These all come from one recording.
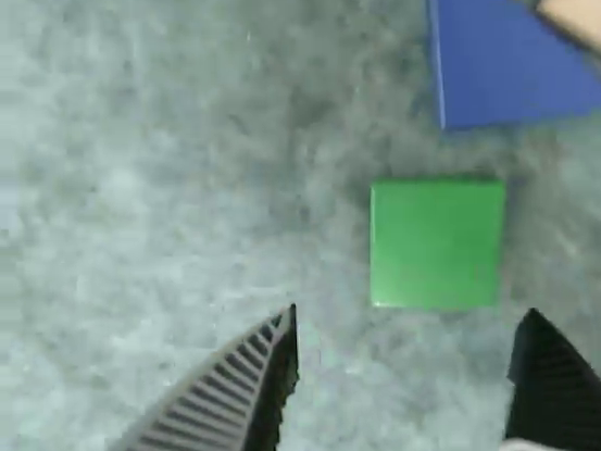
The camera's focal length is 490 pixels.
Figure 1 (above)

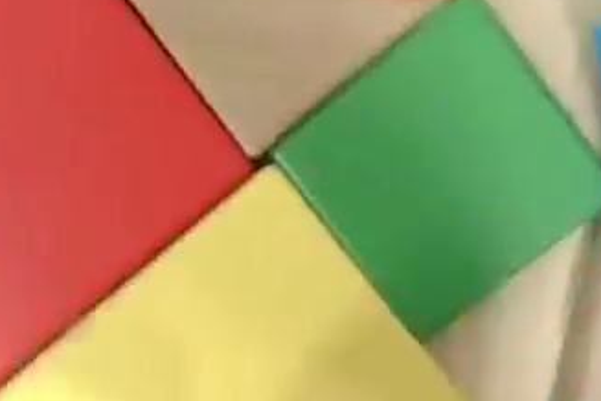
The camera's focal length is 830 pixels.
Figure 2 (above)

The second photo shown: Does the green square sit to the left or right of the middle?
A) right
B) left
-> A
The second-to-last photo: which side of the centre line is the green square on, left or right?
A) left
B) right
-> B
